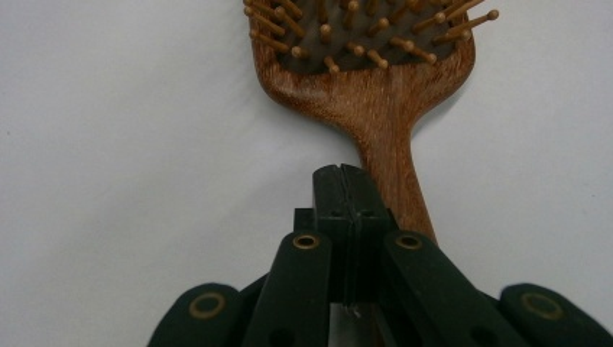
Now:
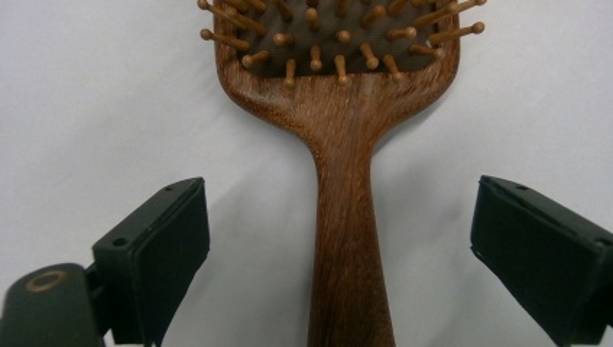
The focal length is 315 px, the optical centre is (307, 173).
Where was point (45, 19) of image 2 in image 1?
[88, 51]
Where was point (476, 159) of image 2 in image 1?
[504, 140]
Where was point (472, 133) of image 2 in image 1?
[495, 117]
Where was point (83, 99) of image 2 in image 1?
[122, 115]
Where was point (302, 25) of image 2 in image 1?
[337, 26]
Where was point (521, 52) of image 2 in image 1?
[523, 46]
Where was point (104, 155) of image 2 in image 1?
[144, 166]
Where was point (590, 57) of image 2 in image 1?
[584, 45]
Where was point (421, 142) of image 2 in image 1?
[450, 128]
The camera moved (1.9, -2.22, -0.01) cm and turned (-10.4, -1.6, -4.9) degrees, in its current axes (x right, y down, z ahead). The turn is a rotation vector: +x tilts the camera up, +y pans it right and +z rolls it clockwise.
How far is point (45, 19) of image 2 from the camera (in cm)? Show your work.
Match in image 1: (88, 51)
Lens distortion: small
With the camera's turn undone = (88, 51) rotated by (10.4, 1.6, 4.9) degrees = (95, -38)
Disparity in y = -38 − 19 = -57 px
Pixels from centre = -38 − 173 = -211 px
Depth = (focal length × move down − pixels from centre × move ahead) / disparity = (315 × (-2.22) − (-211) × (-0.01)) / (-57) = (-699.3 − 2.11) / (-57) = -701.41 / (-57) = 12.3 cm
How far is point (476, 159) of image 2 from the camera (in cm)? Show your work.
Match in image 1: (504, 140)
Lens distortion: small
With the camera's turn undone = (504, 140) rotated by (10.4, 1.6, 4.9) degrees = (528, 98)
Disparity in y = 98 − 159 = -61 px
Pixels from centre = 98 − 173 = -75 px
Depth = (focal length × move down − pixels from centre × move ahead) / disparity = (315 × (-2.22) − (-75) × (-0.01)) / (-61) = (-699.3 − 0.75) / (-61) = -700.05 / (-61) = 11.5 cm
